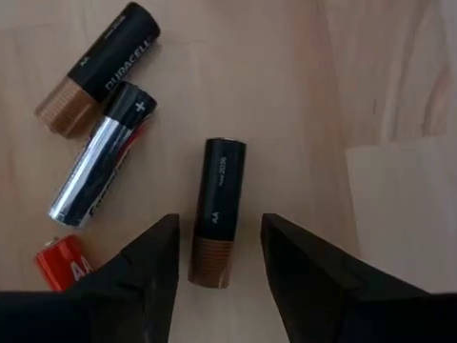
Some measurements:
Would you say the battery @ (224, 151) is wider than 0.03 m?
No.

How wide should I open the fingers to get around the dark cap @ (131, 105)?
About 0.012 m.

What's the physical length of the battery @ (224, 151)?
About 0.047 m.

